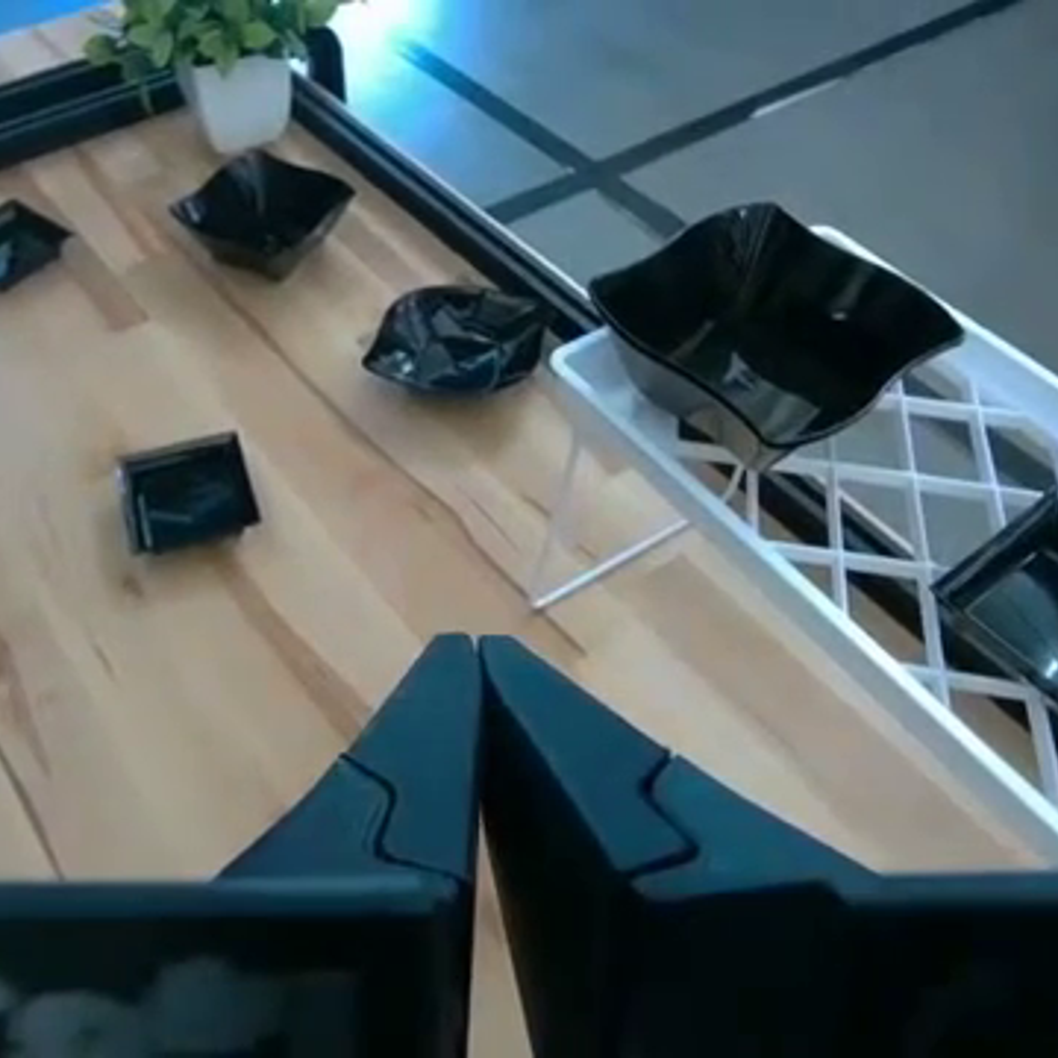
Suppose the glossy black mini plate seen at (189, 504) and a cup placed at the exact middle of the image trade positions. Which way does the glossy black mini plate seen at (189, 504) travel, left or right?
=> right
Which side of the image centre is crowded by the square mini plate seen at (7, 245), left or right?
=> left
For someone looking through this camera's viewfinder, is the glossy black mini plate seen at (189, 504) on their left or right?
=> left
